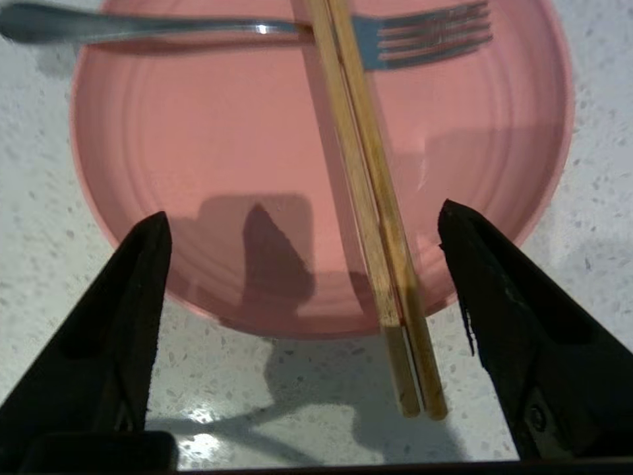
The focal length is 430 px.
the fork at <152, 26> depth estimate: 7 in
point <614, 247> depth estimate: 8 in
the pink plate at <225, 171> depth estimate: 8 in
the bench at <614, 197> depth estimate: 8 in
